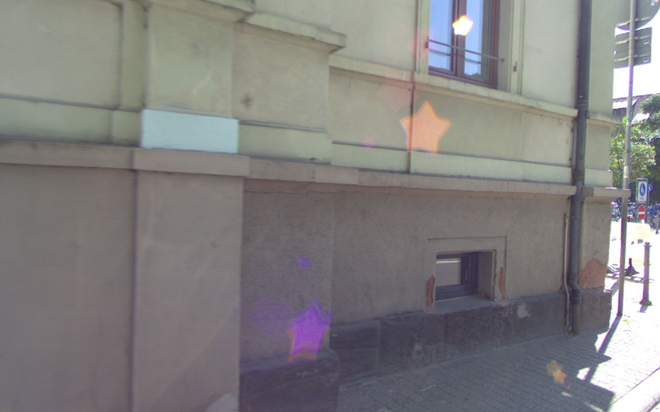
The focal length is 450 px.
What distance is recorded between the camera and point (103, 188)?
2048 millimetres

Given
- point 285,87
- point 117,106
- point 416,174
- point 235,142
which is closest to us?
point 117,106

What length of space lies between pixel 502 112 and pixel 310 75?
2.33 metres

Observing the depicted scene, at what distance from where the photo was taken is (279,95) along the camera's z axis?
8.82 ft

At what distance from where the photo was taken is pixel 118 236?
2.08 m

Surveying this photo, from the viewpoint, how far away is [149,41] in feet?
7.14

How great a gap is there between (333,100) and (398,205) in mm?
966

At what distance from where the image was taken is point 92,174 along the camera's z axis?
6.61 feet

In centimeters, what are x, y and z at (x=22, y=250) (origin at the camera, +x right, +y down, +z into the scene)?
(-128, 18, 189)

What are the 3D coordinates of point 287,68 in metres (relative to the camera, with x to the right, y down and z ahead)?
(-0.25, -0.79, 2.68)

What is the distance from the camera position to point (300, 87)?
2.76 metres

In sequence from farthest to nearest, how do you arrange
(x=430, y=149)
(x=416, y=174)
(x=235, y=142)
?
(x=430, y=149) > (x=416, y=174) > (x=235, y=142)

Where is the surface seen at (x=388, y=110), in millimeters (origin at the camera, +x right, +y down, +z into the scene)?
(474, -750, 3644)

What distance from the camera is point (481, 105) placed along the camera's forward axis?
4.12 meters

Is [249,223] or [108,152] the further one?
[249,223]

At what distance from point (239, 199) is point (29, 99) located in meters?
1.06

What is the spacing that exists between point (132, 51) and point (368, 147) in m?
1.84

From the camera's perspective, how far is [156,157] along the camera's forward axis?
2.13 meters

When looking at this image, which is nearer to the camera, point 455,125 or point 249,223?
point 249,223

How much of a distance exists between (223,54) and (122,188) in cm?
83

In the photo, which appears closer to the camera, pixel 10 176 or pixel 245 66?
pixel 10 176

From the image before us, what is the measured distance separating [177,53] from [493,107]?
10.0ft

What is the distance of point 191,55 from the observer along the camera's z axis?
2257 mm
